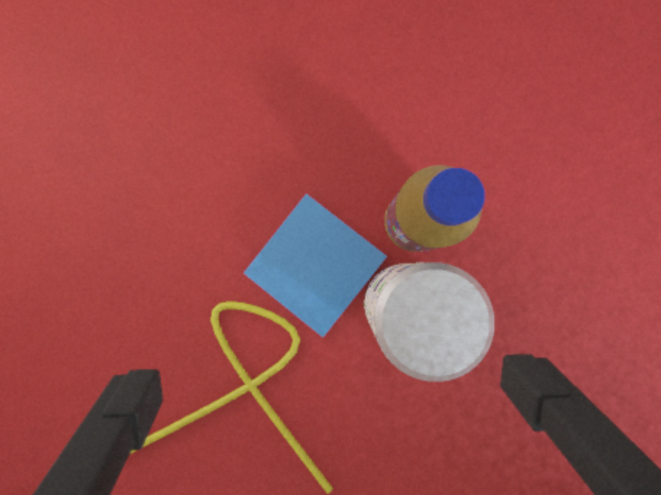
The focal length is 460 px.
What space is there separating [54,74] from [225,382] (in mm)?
309

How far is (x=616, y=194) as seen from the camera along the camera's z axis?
1.229 feet

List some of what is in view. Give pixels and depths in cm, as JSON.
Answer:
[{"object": "tile", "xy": [315, 265], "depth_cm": 37.4}, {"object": "bottle", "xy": [442, 204], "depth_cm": 24.4}, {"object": "can", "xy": [429, 319], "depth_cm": 25.3}]

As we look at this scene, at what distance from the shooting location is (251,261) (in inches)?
14.96

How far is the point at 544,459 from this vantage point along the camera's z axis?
367 millimetres

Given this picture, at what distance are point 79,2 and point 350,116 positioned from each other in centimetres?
26.4

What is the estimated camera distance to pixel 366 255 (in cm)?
37.3

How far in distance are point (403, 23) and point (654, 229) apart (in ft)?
0.859

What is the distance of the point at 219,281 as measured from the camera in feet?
1.246

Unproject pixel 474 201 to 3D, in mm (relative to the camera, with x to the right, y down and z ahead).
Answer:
(75, -24, 244)

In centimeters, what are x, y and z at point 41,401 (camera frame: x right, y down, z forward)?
(-24.6, 13.1, 37.9)

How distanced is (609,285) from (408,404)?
0.608 ft

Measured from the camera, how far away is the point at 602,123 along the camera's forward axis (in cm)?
37.7

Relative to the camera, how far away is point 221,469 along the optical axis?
37.3 cm

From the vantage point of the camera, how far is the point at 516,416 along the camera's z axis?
36.9 centimetres
